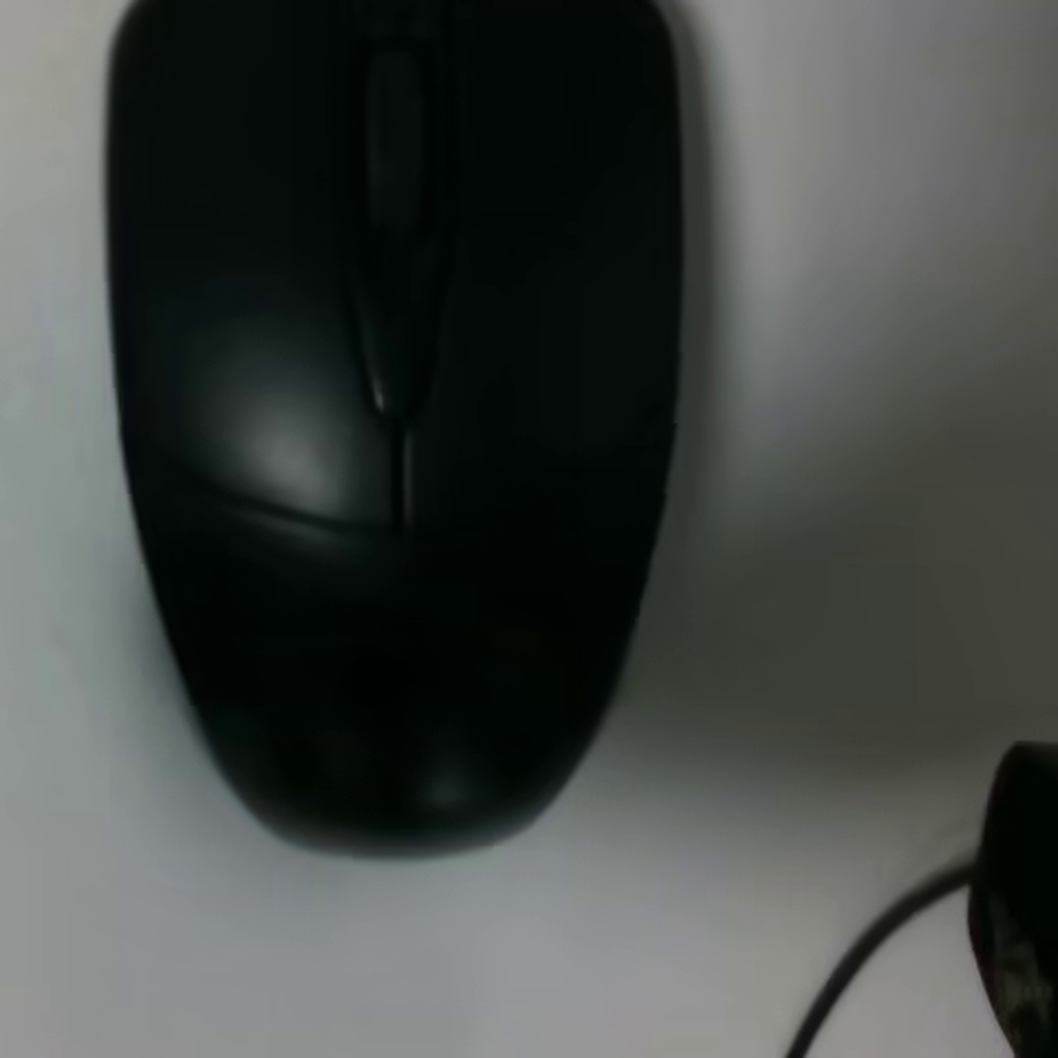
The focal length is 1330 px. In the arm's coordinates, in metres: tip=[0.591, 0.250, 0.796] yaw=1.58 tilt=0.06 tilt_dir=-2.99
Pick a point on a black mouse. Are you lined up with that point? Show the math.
Black mouse: at (393, 214)
Going straight down, the gripper lands at: (397, 770)
Offset right in the picture ≈ 0.000 m
Offset up in the picture ≈ 0.055 m
Picture right, in the arm's axes = (cos(yaw), sin(yaw)) = (cos(1.58), sin(1.58)) = (-0.009, 1.000)
Picture up, in the arm's axes = (-sin(yaw), cos(yaw)) = (-1.000, -0.009)
Move = offset right × picture right + offset up × picture up = 0.000 × (-0.009, 1.000) + 0.055 × (-1.000, -0.009) = (-0.055, 0.000) m
Target = tip + move = (0.591, 0.250) + (-0.055, 0.000) = (0.536, 0.250) m
Distance to move = √((-0.055)² + 0.000²) = 0.055 m
Lined up (within 0.02 m)? 0.055 ≥ 0.02, so no
